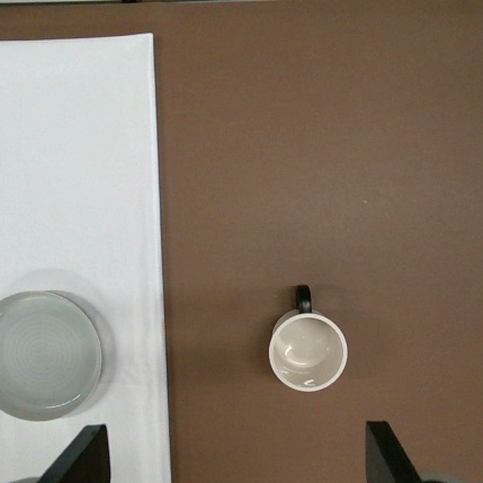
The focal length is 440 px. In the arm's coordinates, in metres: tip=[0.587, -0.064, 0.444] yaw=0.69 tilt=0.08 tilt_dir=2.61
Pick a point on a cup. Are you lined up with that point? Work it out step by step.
Cup: pixel (306, 348)
Going straight down, the gripper lands at: (264, 302)
Error right in the picture ≈ 0.056 m
Error up in the picture ≈ -0.061 m
Picture right, in the arm's axes = (cos(yaw), sin(yaw)) = (cos(0.69), sin(0.69)) = (0.771, 0.637)
Picture up, in the arm's axes = (-sin(yaw), cos(yaw)) = (-0.637, 0.771)
Move = error right × picture right + error up × picture up = 0.056 × (0.771, 0.637) + (-0.061) × (-0.637, 0.771) = (0.082, -0.011) m
Target = tip + move = (0.587, -0.064) + (0.082, -0.011) = (0.669, -0.075) m
Length of the move = √(0.082² + (-0.011)²) = 0.083 m
Lined up (within 0.02 m)? 0.083 ≥ 0.02, so no
